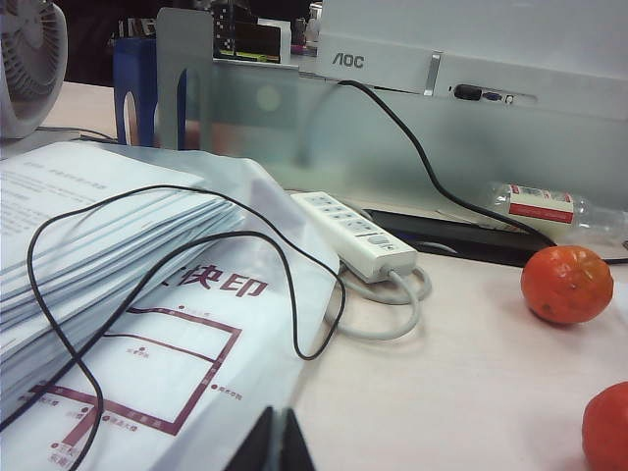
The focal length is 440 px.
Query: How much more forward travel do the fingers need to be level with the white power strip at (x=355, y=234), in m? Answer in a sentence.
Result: The remaining forward travel before the fingers are even with the white power strip at (x=355, y=234) is 0.355m.
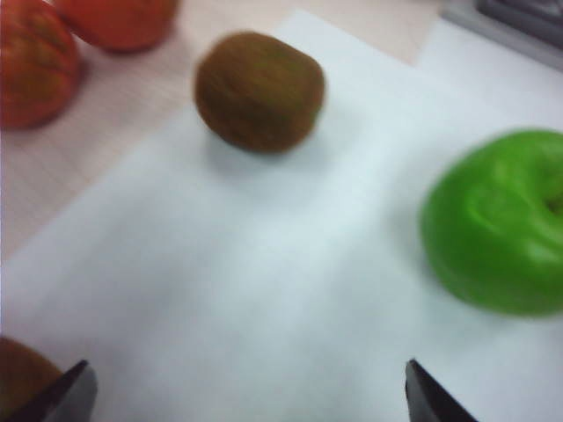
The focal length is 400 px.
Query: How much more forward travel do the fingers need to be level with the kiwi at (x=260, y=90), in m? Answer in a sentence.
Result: The remaining forward travel before the fingers are even with the kiwi at (x=260, y=90) is 0.131m.
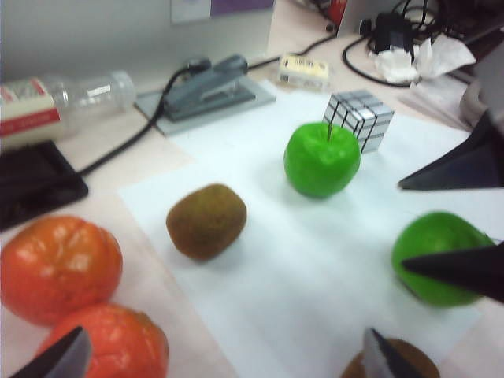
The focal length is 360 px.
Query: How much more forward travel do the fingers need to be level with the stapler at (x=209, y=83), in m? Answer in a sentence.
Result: The remaining forward travel before the fingers are even with the stapler at (x=209, y=83) is 0.392m.
